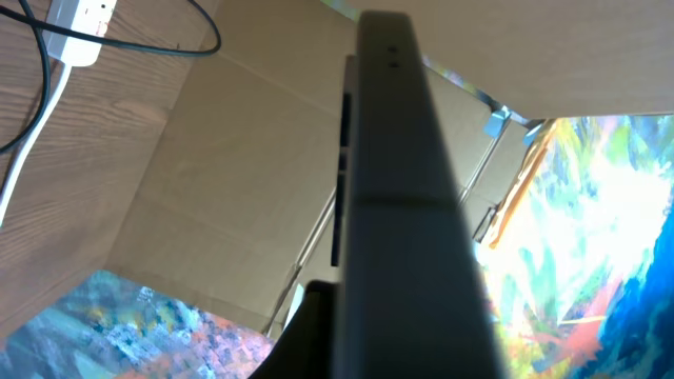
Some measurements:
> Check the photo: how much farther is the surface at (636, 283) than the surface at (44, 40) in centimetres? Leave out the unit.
70.0
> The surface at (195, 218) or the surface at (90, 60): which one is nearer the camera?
surface at (90, 60)
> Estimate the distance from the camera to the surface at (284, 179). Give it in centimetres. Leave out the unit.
85.1
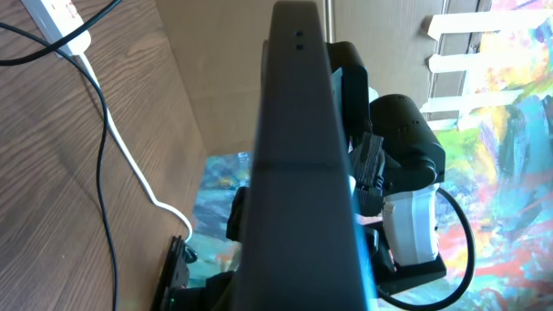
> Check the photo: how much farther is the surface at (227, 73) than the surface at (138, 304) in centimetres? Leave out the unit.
37.5
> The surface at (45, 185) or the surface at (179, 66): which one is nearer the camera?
surface at (45, 185)
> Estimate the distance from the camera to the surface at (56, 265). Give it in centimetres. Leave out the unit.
33.3
